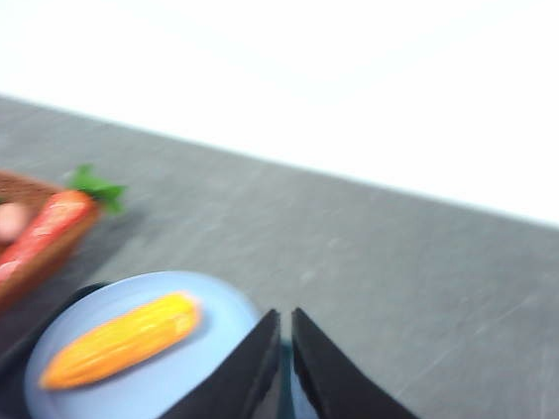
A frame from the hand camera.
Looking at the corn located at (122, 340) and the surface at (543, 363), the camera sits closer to the corn located at (122, 340).
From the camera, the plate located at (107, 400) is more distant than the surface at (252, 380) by 12 inches.
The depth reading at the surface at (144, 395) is 15 inches.
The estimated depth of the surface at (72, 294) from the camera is 19 inches.
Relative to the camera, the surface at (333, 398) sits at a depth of 3 inches.
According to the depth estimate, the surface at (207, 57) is 28 inches from the camera.
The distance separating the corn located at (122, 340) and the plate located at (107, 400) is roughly 2 inches.
